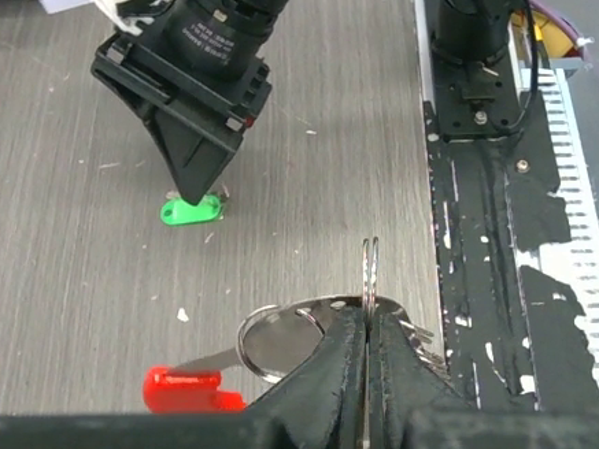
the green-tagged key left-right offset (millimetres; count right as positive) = -149
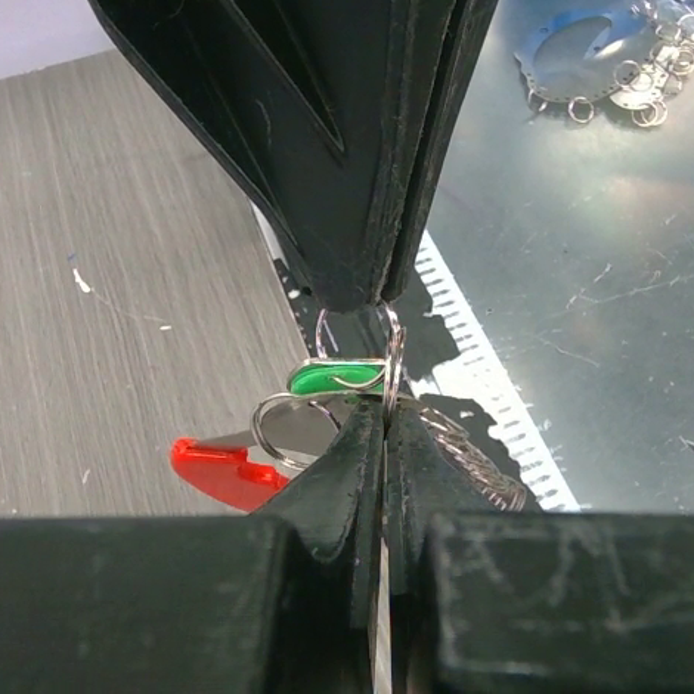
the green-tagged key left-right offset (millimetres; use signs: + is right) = -15
